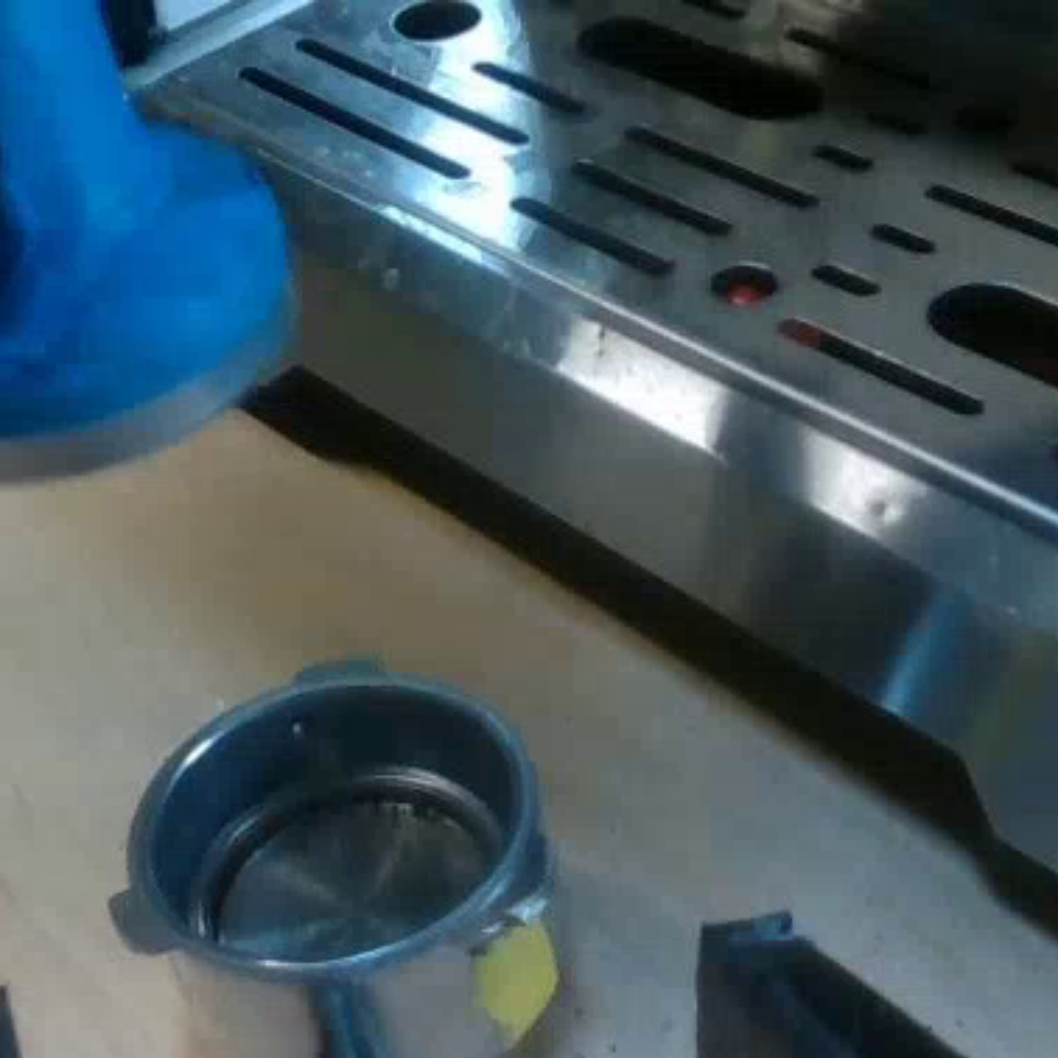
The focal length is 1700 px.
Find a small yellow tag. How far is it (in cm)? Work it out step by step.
Location: (516, 967)
Edge pixels: (482, 1009), (553, 950)
Size in the image = sqrt((553 - 482)^2 + (1009 - 950)^2) = 92 px
Actual size ≈ 1.3 cm
Distance = focal length * actual size / size in the image = 1700 * 1.3 / 92 = 24.0 cm
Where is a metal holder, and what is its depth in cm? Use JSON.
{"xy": [337, 852], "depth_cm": 26.3}
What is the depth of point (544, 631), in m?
0.318
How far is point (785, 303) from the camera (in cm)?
28.4
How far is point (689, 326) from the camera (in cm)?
28.3
